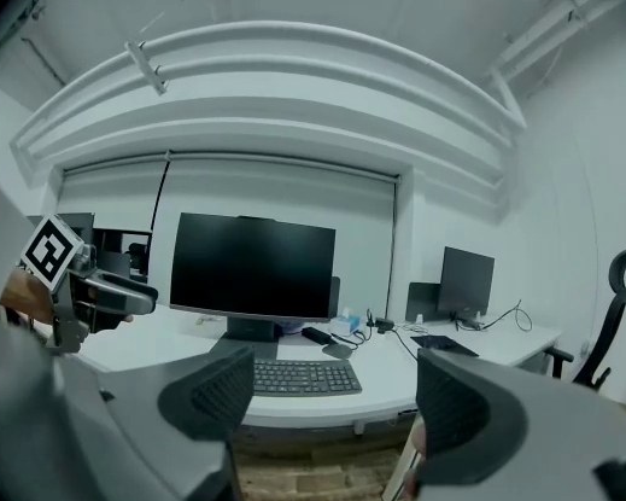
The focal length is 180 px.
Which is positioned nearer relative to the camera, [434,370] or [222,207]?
[434,370]

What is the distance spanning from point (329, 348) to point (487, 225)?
166.4 centimetres

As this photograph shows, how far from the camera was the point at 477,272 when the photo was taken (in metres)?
0.904

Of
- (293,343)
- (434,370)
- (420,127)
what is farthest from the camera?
(420,127)

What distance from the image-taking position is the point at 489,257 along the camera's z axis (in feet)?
3.094

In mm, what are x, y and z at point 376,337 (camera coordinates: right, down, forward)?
(283, 392, 738)

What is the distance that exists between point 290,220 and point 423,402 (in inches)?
48.62

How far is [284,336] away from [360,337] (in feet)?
1.077

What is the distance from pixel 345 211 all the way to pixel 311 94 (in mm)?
814

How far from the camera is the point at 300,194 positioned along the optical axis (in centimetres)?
125.9

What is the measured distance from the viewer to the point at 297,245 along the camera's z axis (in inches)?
24.15

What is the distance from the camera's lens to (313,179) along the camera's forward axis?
1.271m

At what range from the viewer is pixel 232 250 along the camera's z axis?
58.5 centimetres

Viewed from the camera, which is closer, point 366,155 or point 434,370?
point 434,370

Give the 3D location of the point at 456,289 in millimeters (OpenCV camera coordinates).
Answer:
(823, 219, 854)

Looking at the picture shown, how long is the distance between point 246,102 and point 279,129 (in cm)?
30.3

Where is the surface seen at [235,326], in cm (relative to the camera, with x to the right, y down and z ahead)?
(-28.9, 27.7, 62.5)

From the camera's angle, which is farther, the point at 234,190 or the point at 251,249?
the point at 234,190

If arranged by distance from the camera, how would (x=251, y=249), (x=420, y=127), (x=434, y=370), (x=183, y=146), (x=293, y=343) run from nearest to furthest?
(x=434, y=370) < (x=251, y=249) < (x=293, y=343) < (x=420, y=127) < (x=183, y=146)

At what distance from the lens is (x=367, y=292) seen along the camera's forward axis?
1.250 metres

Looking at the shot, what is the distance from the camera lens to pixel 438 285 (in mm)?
979

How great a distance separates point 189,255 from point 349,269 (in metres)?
0.966

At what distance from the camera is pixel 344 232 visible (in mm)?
1264
